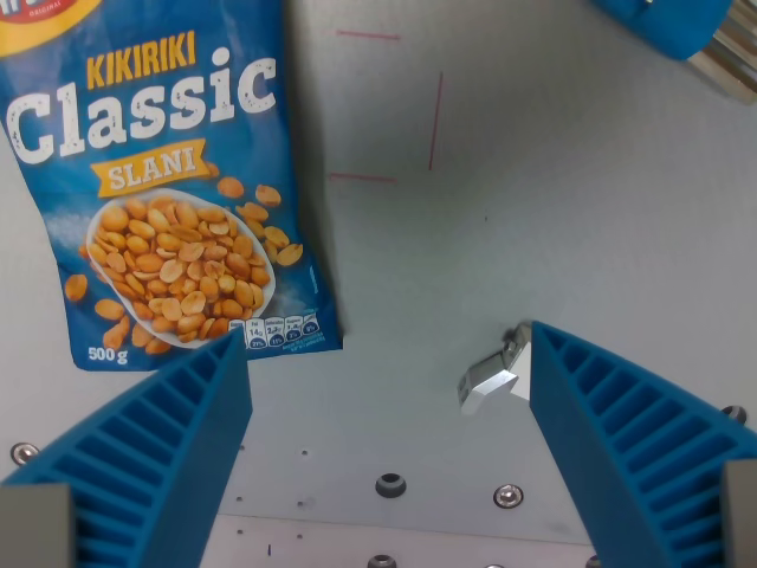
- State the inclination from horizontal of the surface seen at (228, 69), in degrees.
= 8
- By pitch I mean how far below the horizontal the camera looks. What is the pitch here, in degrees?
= 66
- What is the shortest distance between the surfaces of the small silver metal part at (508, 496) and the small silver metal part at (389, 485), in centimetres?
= 5.4
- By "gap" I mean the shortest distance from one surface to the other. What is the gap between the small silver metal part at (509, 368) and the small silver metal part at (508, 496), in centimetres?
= 7.1
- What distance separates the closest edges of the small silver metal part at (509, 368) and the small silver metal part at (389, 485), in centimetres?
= 6.7
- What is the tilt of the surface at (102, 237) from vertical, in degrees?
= 75
